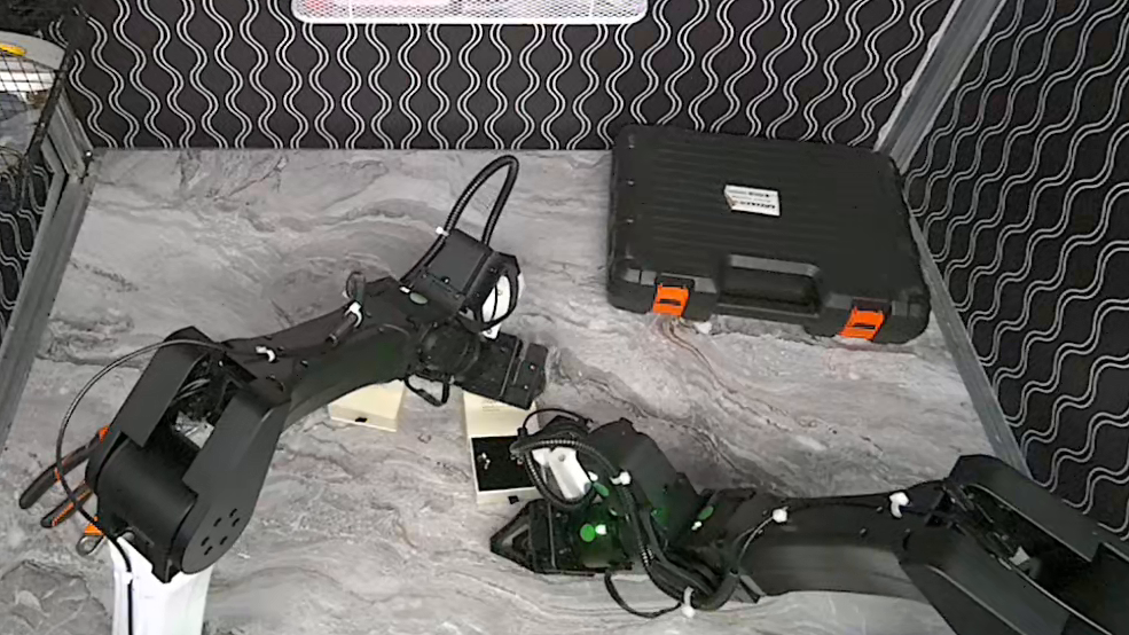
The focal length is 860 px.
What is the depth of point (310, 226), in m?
1.151
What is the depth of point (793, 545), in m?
0.581
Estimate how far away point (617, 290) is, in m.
1.030
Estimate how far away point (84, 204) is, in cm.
118.4
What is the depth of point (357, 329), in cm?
64.1
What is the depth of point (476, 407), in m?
0.944
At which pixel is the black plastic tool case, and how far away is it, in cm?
(702, 226), 106.5 cm
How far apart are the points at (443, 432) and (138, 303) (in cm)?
42.2
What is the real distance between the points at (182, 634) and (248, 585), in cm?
26.3
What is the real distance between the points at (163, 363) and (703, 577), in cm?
43.8
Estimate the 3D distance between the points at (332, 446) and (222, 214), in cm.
38.5
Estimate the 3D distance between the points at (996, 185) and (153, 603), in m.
1.022
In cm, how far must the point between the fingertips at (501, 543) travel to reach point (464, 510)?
5.5
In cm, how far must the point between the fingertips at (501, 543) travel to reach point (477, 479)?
6.8
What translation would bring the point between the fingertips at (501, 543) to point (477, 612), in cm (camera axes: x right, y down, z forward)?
-2.6, 5.8, -2.7
